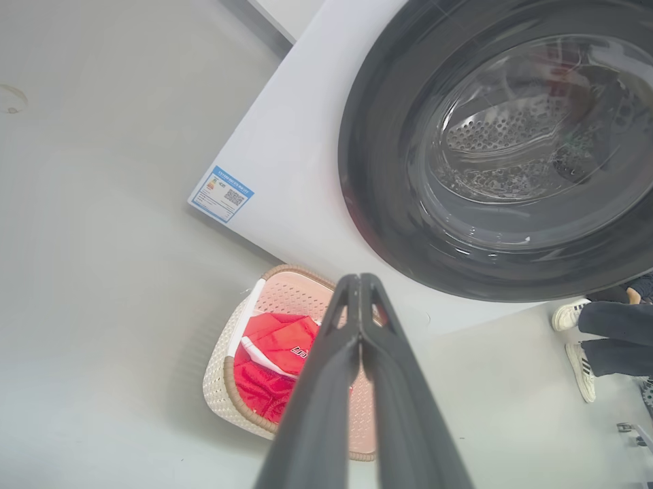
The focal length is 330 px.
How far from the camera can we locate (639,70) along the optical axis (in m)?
0.299

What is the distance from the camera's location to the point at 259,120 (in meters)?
0.448

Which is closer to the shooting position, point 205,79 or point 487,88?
point 487,88

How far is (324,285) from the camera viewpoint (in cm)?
57.2

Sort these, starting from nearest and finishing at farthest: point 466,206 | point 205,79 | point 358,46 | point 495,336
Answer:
1. point 358,46
2. point 466,206
3. point 205,79
4. point 495,336

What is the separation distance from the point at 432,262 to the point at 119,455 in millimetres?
493

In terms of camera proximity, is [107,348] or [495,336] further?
[495,336]

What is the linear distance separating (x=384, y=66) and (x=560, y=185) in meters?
0.299

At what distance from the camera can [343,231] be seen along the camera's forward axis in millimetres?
569

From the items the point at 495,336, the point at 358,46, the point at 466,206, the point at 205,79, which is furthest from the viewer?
the point at 495,336

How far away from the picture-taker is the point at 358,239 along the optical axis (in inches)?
22.69

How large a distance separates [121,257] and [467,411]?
908 millimetres

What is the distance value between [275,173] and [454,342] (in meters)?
0.782

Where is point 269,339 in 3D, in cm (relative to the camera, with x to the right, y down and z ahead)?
(-9.2, 15.8, 55.9)

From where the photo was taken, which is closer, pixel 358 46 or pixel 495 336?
pixel 358 46

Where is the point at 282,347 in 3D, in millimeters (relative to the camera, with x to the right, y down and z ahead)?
(-71, 170, 554)

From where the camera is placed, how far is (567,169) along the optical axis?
0.415m

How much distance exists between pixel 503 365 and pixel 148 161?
1.212 meters

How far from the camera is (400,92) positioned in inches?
13.87

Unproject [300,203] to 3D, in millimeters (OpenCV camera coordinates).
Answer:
(-39, -65, 543)

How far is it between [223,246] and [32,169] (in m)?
0.288

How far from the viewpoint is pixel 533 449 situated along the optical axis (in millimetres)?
1001

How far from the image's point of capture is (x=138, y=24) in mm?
773
